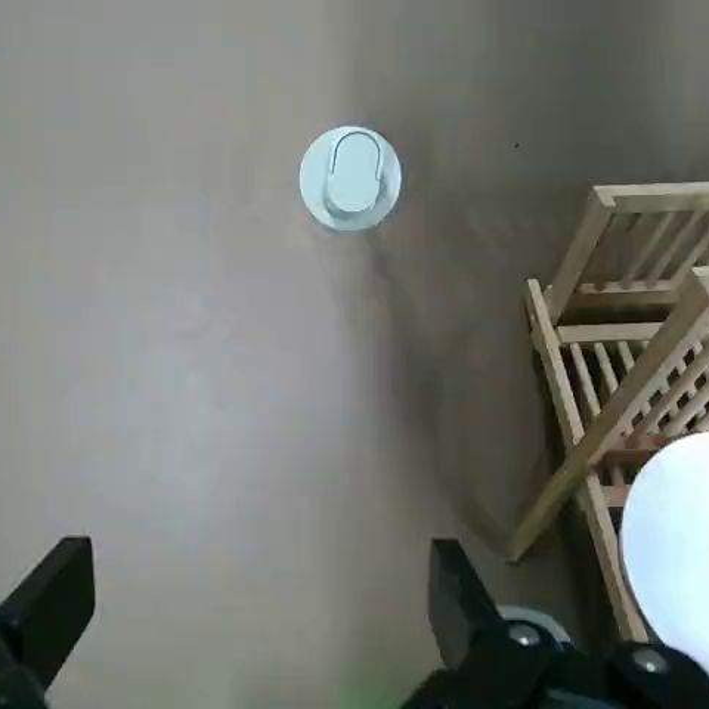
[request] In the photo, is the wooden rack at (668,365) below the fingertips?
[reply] No.
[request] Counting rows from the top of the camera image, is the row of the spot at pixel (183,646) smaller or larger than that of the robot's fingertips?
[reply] The row number is larger for the spot at pixel (183,646).
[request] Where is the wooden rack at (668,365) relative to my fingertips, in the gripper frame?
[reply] It's 8.8 inches right, 1.0 inches up and 7.3 inches forward.
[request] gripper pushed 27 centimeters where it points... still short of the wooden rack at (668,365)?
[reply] No.
